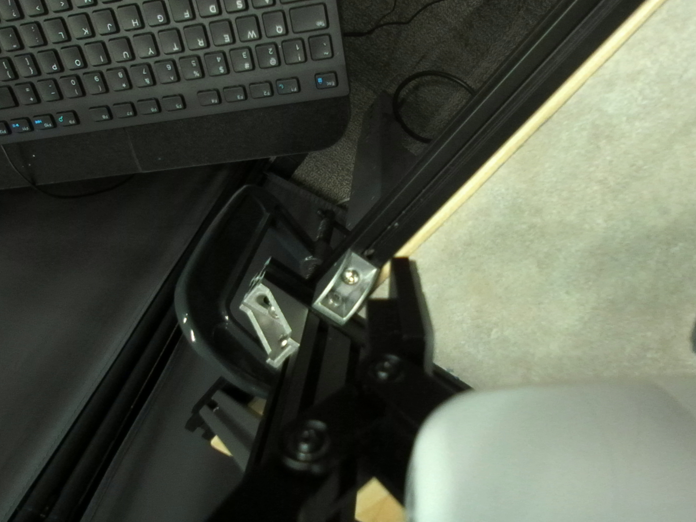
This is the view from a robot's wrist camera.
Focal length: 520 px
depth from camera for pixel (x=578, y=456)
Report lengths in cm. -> 7.0 centimeters.
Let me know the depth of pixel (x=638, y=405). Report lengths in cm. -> 7.7 centimeters.
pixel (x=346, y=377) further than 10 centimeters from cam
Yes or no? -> Yes.
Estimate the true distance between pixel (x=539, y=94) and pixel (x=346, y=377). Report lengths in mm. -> 149 millimeters.
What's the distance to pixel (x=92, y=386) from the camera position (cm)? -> 57.8 centimeters.
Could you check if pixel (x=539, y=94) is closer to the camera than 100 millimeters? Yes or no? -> No.
